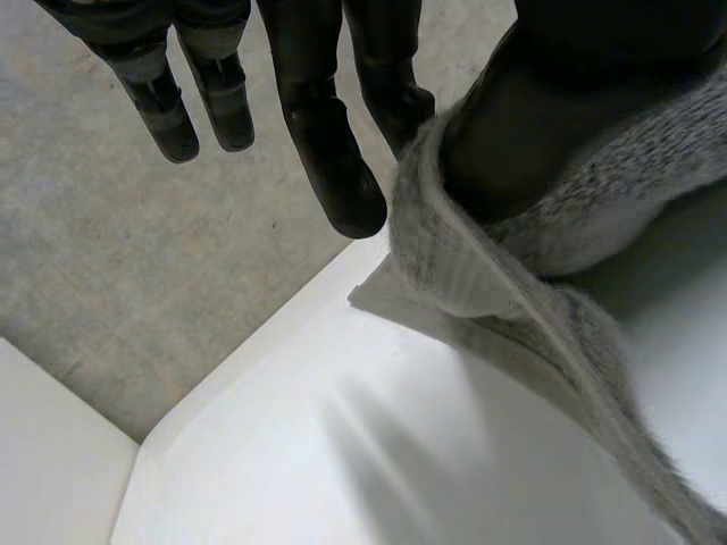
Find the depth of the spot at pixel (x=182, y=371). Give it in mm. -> 657
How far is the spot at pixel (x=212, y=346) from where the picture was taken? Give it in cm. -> 66.6
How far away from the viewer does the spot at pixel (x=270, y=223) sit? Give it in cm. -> 66.9
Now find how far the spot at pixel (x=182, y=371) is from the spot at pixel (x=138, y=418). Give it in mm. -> 90
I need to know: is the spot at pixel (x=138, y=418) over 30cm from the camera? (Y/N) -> Y.
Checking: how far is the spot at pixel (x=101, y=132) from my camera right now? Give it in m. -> 0.584
